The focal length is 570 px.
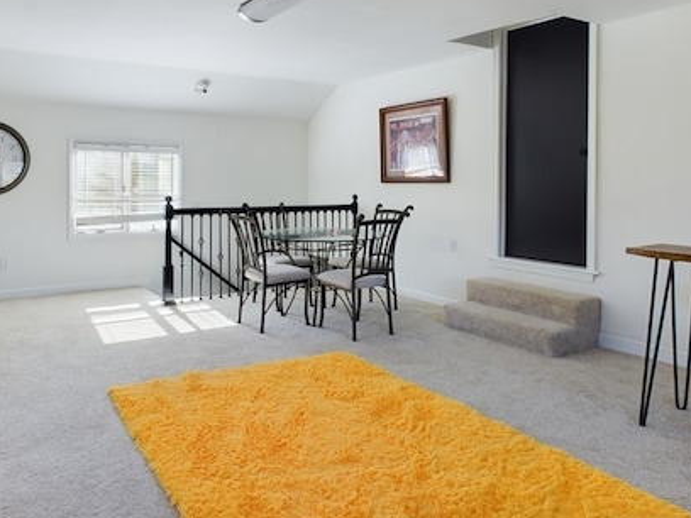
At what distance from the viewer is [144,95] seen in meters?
5.89

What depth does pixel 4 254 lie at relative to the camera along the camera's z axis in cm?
546

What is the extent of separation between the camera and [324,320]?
4.93 metres

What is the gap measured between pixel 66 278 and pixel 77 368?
274cm

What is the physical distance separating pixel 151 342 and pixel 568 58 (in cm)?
391

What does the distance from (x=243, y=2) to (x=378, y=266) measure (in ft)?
7.42

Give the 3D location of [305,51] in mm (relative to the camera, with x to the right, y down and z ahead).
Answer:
(-360, -1858, 4924)

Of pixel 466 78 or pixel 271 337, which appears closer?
pixel 271 337

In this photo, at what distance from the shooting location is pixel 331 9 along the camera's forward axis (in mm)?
3742

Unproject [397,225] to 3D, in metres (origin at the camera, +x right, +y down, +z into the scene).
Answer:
(0.41, -0.28, 4.63)

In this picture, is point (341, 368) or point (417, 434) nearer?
point (417, 434)

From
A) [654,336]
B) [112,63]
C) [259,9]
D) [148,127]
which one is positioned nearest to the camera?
[259,9]

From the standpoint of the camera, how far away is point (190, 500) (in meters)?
2.09

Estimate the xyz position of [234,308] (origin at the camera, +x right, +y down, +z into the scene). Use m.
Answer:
(-1.06, 0.46, 5.33)

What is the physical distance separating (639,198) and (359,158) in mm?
3205

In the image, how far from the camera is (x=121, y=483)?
222cm

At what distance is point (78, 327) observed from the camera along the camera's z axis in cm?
449

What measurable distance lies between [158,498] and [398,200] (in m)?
4.49

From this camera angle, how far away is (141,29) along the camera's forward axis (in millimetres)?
4001

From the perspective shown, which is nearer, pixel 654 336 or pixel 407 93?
pixel 654 336

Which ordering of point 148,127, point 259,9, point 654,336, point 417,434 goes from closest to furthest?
1. point 417,434
2. point 259,9
3. point 654,336
4. point 148,127

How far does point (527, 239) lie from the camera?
16.5 ft

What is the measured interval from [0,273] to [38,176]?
1053mm
